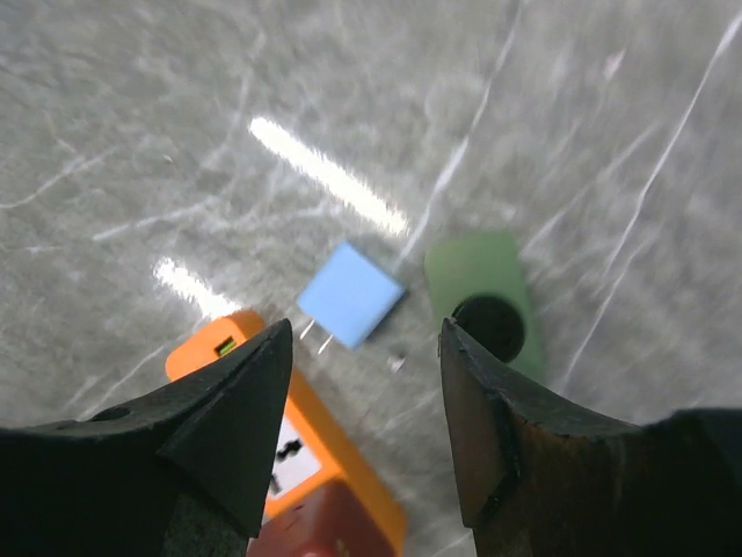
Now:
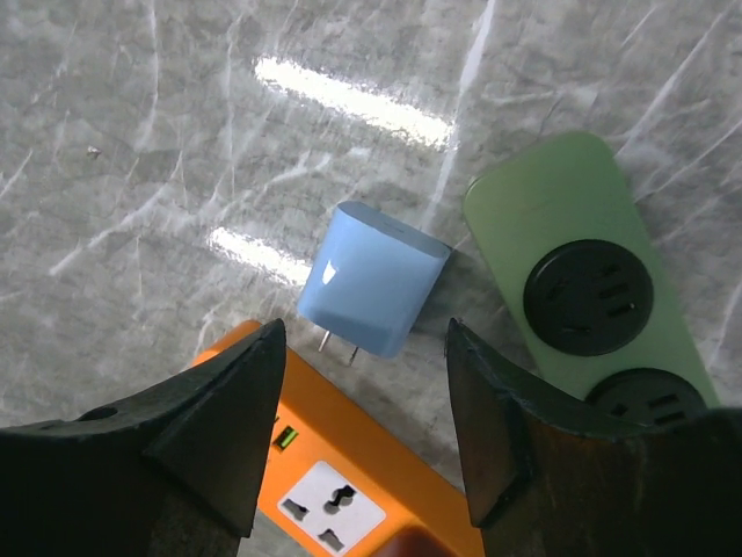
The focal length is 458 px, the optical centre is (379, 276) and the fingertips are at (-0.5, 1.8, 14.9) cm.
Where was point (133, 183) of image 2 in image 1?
[190, 190]
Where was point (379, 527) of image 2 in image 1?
[313, 477]
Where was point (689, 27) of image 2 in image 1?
[571, 187]
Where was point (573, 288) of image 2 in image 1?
[480, 323]
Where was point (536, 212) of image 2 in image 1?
[466, 272]
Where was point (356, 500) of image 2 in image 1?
[301, 453]
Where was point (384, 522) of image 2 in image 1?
[317, 473]
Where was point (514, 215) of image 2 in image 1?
[453, 270]
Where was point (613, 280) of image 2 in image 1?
[504, 323]
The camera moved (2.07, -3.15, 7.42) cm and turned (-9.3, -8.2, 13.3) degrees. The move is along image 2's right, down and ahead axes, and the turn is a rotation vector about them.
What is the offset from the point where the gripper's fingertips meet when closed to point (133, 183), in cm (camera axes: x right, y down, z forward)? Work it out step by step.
Match in image 1: (190, 190)
Lens distortion: small
Corrected for the turn = (190, 190) rotated by (9.3, 8.2, -13.3) degrees = (235, 156)
Disparity in x = 235 - 133 = 102 px
Pixels from centre = 235 - 379 = -144 px
Depth = (focal length * move right - pixels from centre * move ahead) / disparity = (458 * 2.07 - (-144) * 7.42) / 102 = (948.06 - (-1068.48)) / 102 = 2016.54 / 102 = 19.8 cm
Right of the camera = (x - centre x) * depth / focal length = (133 - 379) * 19.8 / 458 = -10.6 cm
Down from the camera = (y - centre y) * depth / focal length = (183 - 276) * 19.8 / 458 = -4.0 cm
Offset = (right, down, depth) - fingertips = (-10.6, -4.0, 19.8) - (-0.5, 1.8, 14.9) = (-10.1, -5.8, 4.9) cm
Between the fingers? no
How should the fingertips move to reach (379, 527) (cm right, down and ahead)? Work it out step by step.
Match in image 1: (313, 477)
Lens distortion: small
Corrected for the turn = (313, 477) rotated by (9.3, 8.2, -13.3) degrees = (417, 395)
Disparity in y = 395 - 527 = -132 px
Pixels from centre = 395 - 276 = 119 px
Depth = (focal length * move down - pixels from centre * move ahead) / disparity = (458 * (-3.15) - 119 * 7.42) / (-132) = (-1442.7 - 882.98) / (-132) = -2325.68 / (-132) = 17.6 cm
Right of the camera ≈ 0.0 cm
Down from the camera ≈ 9.8 cm
Offset = (right, down, depth) - fingertips = (0.0, 9.8, 17.6) - (-0.5, 1.8, 14.9) = (0.5, 8.0, 2.7) cm
Between the fingers? no
